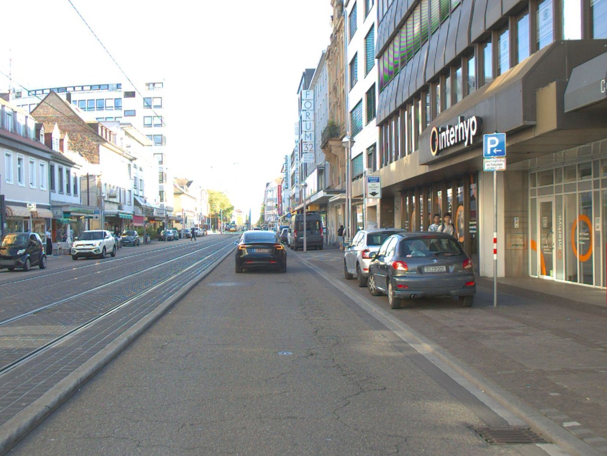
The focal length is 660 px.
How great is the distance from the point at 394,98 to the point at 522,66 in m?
17.7

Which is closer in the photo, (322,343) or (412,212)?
(322,343)

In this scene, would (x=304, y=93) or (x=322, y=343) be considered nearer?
(x=322, y=343)

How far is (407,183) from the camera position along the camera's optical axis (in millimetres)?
24965

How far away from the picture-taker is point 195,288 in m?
17.1

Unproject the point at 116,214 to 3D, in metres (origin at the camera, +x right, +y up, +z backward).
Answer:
(-20.11, 1.38, -70.15)

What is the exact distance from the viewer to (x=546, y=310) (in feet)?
39.6

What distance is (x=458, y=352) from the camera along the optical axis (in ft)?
27.6

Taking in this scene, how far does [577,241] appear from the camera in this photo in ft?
64.8

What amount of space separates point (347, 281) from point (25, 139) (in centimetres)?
3662

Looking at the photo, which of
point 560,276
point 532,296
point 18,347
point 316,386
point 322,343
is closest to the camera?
point 316,386

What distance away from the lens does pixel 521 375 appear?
708 cm

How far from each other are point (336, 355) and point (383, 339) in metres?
1.55

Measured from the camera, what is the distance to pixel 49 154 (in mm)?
50990

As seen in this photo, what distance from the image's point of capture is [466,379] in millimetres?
7188

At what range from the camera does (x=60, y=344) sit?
8405 mm

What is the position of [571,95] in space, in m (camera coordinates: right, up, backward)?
(4.25, 2.01, -10.66)

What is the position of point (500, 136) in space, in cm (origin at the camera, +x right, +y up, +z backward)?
(372, 165, -1262)

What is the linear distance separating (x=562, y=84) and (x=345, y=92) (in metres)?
36.9

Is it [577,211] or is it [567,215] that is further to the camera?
[577,211]

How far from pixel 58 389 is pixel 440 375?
13.1ft

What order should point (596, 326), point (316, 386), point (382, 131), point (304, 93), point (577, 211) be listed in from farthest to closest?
point (304, 93) → point (382, 131) → point (577, 211) → point (596, 326) → point (316, 386)

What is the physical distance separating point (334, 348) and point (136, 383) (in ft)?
9.77
